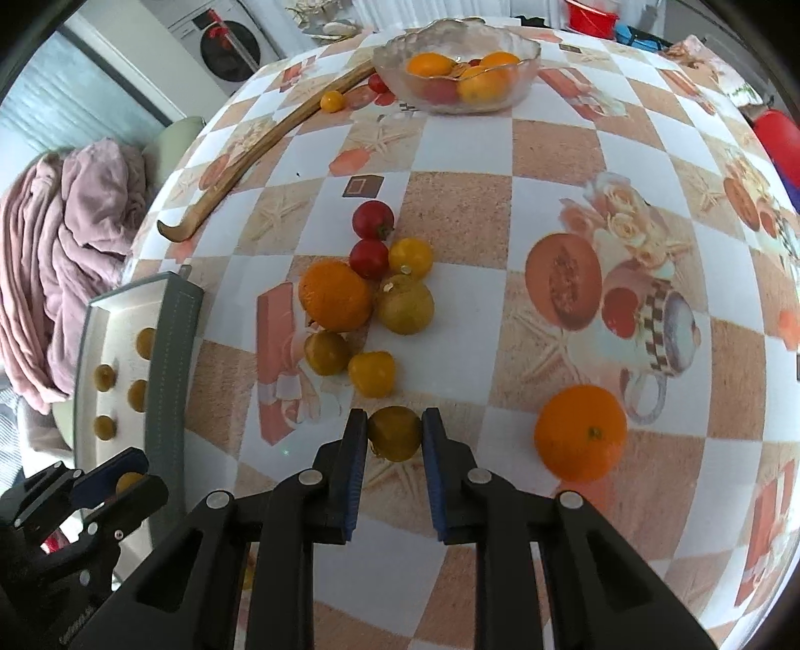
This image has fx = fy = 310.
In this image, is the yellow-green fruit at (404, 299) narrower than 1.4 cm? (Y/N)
N
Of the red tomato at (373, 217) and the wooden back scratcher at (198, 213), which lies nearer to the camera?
the red tomato
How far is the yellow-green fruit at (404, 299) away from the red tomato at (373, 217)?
5.5 cm
